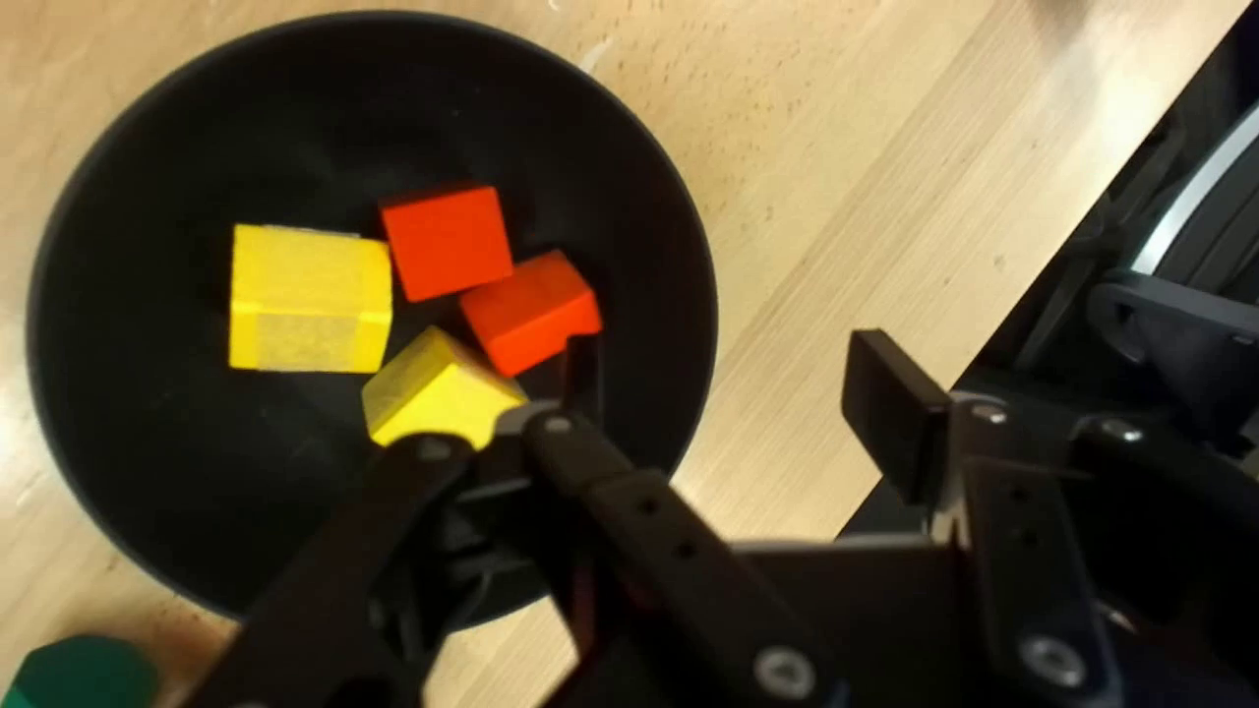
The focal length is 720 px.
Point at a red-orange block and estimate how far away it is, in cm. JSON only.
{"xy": [451, 243], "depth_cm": 22.3}
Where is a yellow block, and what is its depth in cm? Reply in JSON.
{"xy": [310, 298], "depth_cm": 20.1}
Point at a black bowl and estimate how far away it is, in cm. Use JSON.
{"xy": [149, 462], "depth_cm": 20.5}
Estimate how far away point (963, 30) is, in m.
0.309
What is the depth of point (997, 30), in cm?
31.5
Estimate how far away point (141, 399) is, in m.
0.206
